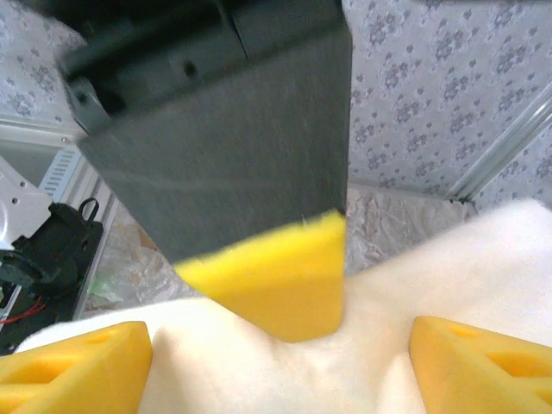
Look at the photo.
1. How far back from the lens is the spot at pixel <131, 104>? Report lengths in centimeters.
7.3
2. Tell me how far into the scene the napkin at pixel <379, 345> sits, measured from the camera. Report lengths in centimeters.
9.4
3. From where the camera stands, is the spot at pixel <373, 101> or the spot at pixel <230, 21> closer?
spot at pixel <230, 21>
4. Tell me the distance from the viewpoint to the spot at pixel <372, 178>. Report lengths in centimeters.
77.4
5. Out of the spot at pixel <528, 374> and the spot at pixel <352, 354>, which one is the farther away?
spot at pixel <352, 354>
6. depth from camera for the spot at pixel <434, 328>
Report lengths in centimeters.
8.1
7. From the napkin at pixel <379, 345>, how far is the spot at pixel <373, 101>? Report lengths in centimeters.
58.6
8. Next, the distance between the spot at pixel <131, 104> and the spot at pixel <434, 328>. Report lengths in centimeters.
8.8
